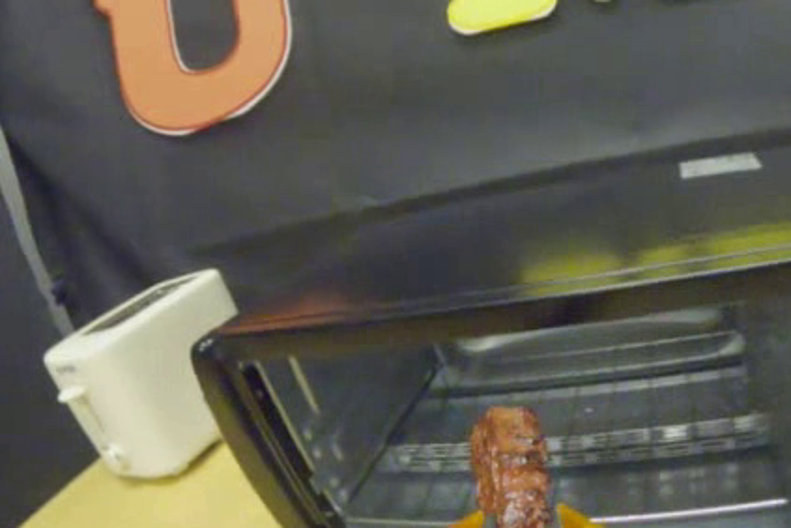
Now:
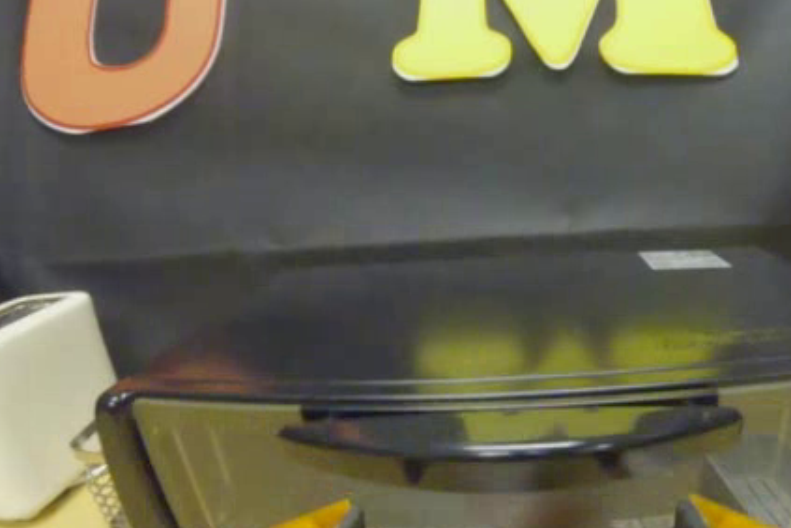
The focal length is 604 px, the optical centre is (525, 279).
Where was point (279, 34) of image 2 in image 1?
[342, 15]
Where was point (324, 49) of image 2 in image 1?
[385, 20]
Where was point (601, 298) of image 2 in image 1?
[623, 213]
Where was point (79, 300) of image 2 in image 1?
[209, 276]
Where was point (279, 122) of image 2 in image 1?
[361, 92]
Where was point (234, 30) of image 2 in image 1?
[301, 19]
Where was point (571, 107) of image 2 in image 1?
[626, 33]
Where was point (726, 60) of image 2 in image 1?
out of view
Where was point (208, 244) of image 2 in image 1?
[321, 210]
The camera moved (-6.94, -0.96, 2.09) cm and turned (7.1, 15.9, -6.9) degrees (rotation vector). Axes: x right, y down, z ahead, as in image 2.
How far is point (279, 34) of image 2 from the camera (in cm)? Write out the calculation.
Match in image 1: (342, 15)
Lens distortion: too large to triangulate
Depth ≈ 50.5 cm
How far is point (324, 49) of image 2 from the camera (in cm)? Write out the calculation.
Match in image 1: (385, 20)
Lens distortion: too large to triangulate
Depth ≈ 51.4 cm
